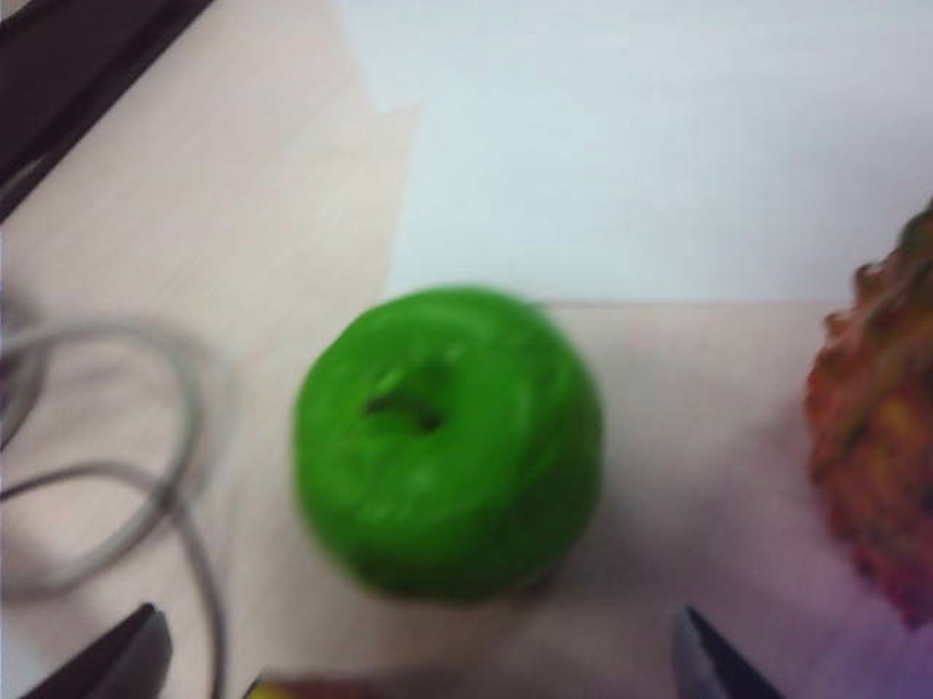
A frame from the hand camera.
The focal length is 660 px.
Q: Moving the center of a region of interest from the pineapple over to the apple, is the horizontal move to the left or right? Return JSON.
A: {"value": "left"}
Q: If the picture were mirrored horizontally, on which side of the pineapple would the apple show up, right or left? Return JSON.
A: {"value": "right"}
